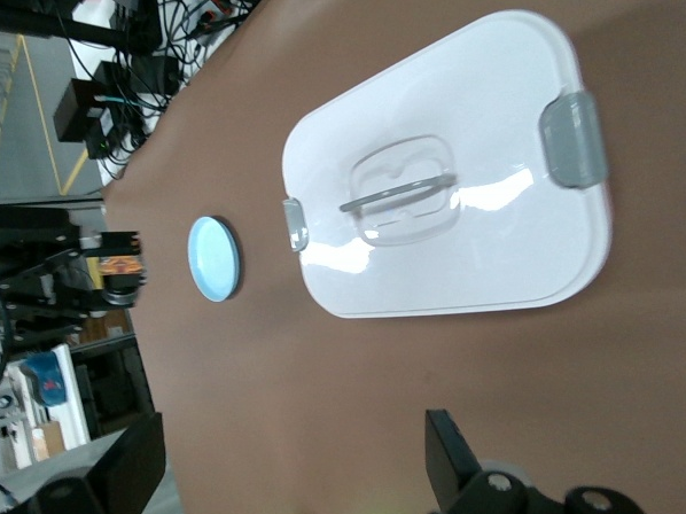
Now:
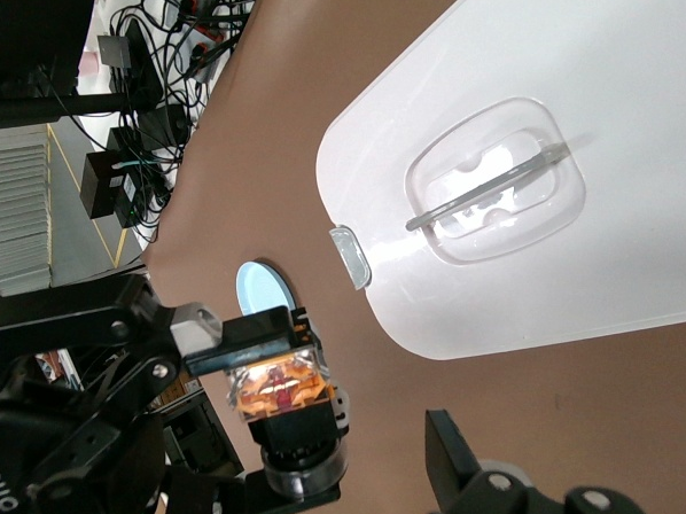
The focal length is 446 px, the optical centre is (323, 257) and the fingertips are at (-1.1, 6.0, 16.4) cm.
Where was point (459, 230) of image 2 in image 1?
[377, 220]
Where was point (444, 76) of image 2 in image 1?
[392, 105]
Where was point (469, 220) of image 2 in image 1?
[385, 214]
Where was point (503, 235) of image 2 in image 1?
[405, 230]
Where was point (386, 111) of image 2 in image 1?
[347, 119]
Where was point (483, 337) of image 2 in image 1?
[377, 303]
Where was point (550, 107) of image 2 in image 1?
[452, 147]
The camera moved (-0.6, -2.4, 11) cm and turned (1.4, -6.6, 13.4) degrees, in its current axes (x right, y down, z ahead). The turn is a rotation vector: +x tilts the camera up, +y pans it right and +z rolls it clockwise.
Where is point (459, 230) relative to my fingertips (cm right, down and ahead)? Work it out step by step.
In image 1: (377, 220)
Lens distortion: small
Corrected for the turn = (377, 220) rotated by (-1.4, 6.6, -13.4) degrees = (420, 212)
Disparity in x = 420 - 459 = -39 px
Pixels from centre = 420 - 323 = 97 px
Depth = (focal length · move right - pixels from centre · move ahead) / disparity = (446 · (-0.6) - 97 · 11) / (-39) = (-267.6 - 1067) / (-39) = -1334.6 / (-39) = 34.2 cm
Right of the camera = (x - centre x) · depth / focal length = (459 - 323) · 34.2 / 446 = 10.4 cm
Down from the camera = (y - centre y) · depth / focal length = (230 - 257) · 34.2 / 446 = -2.1 cm
From the fingertips = (right, down, depth) - fingertips = (10.4, -2.1, 34.2) - (-1.1, 6.0, 16.4) = (11.5, -8.1, 17.8) cm
Between the fingers? no
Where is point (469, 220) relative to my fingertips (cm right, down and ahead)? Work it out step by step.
In image 1: (385, 214)
Lens distortion: small
Corrected for the turn = (385, 214) rotated by (-1.4, 6.6, -13.4) degrees = (427, 205)
Disparity in x = 427 - 469 = -42 px
Pixels from centre = 427 - 323 = 104 px
Depth = (focal length · move right - pixels from centre · move ahead) / disparity = (446 · (-0.6) - 104 · 11) / (-42) = (-267.6 - 1144) / (-42) = -1411.6 / (-42) = 33.6 cm
Right of the camera = (x - centre x) · depth / focal length = (469 - 323) · 33.6 / 446 = 11.0 cm
Down from the camera = (y - centre y) · depth / focal length = (220 - 257) · 33.6 / 446 = -2.8 cm
From the fingertips = (right, down, depth) - fingertips = (11.0, -2.8, 33.6) - (-1.1, 6.0, 16.4) = (12.1, -8.8, 17.2) cm
Between the fingers? no
